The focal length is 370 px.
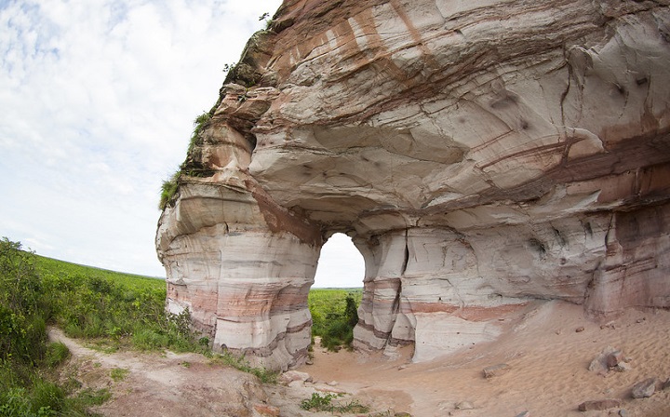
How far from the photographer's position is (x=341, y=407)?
705 cm

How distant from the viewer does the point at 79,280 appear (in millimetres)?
14258

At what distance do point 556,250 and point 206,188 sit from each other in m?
9.19

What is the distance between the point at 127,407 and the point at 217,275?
228 inches

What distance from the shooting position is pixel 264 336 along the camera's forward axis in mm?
10672

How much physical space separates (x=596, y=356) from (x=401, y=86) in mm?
6312

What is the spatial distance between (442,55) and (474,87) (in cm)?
98

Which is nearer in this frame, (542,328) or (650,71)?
(650,71)

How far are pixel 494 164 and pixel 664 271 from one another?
12.7 ft

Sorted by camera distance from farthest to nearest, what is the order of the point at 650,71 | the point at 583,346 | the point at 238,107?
the point at 238,107, the point at 583,346, the point at 650,71

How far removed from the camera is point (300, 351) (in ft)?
40.9

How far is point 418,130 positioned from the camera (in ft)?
27.6

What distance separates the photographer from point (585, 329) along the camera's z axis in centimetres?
798

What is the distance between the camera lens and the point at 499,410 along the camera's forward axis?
6145mm

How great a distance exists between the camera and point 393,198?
1069 cm

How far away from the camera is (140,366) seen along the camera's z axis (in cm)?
726

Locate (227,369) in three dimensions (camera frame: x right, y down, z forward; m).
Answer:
(-2.23, 3.33, 7.74)

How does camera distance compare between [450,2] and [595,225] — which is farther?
[595,225]

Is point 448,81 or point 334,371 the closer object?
point 448,81

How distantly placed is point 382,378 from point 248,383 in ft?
12.8

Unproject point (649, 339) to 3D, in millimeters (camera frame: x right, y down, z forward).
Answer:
(5577, 2322, 6617)

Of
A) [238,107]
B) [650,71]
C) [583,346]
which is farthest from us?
[238,107]

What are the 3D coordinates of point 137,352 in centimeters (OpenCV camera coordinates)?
(-434, 316, 818)
